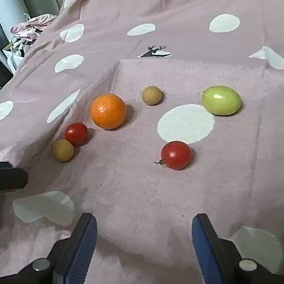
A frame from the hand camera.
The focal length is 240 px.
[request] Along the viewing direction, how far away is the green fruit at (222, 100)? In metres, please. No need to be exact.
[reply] approximately 0.26 m
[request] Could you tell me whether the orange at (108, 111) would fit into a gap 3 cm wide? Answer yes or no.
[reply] no
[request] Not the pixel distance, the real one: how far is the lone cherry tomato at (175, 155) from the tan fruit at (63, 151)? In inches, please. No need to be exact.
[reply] approximately 5 in
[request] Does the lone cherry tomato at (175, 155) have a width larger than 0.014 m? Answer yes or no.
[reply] yes
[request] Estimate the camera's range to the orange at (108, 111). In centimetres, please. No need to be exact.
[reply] approximately 28 cm
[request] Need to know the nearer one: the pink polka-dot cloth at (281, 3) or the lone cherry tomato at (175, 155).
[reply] the lone cherry tomato
